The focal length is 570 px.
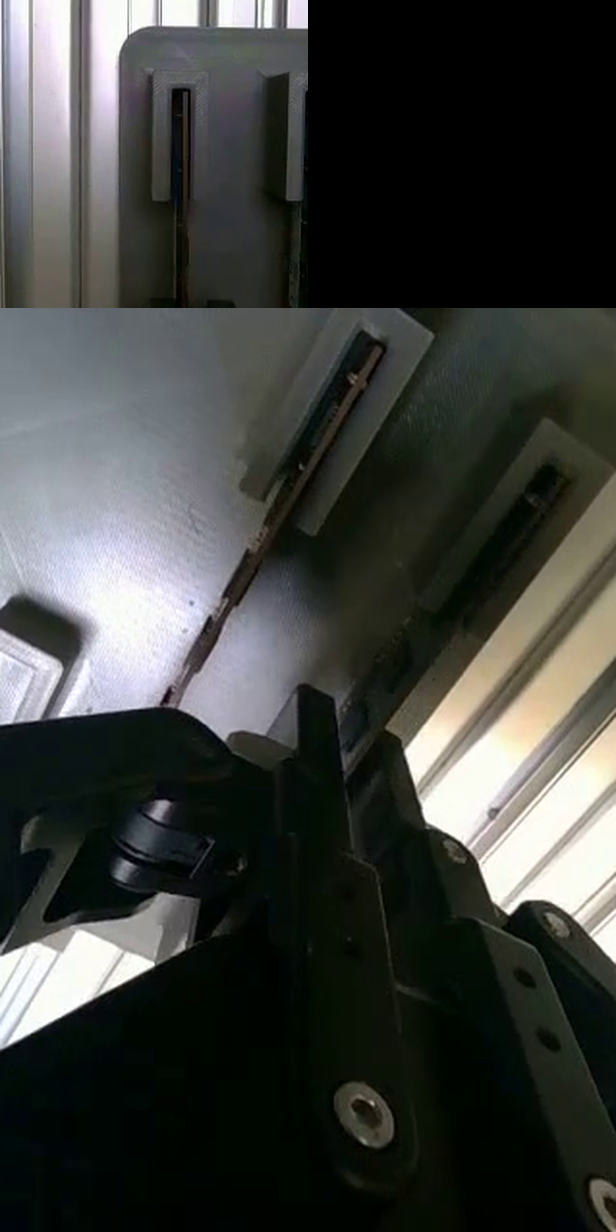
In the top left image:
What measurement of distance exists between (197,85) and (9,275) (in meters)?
0.09

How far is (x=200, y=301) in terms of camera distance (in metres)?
0.17

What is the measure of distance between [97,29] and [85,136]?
34 mm

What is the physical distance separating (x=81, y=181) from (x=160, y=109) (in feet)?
0.12

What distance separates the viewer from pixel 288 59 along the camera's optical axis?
17.0 cm

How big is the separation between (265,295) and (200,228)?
3.0 centimetres

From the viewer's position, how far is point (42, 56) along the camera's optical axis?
0.580 feet

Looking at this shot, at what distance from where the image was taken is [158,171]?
0.539 ft

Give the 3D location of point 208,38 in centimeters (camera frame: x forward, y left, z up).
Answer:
(16.9, -1.6, 3.4)

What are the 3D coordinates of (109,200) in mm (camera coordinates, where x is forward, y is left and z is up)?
(179, 14, -15)

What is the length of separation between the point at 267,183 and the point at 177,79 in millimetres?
42

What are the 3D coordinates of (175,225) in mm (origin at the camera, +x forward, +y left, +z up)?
(167, -6, -21)

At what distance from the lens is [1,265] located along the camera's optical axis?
0.592 feet

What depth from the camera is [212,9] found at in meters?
0.18

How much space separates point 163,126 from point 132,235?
1.42 inches

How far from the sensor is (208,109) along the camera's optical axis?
16.9 centimetres

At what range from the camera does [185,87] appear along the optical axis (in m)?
0.16

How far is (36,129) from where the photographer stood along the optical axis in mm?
178
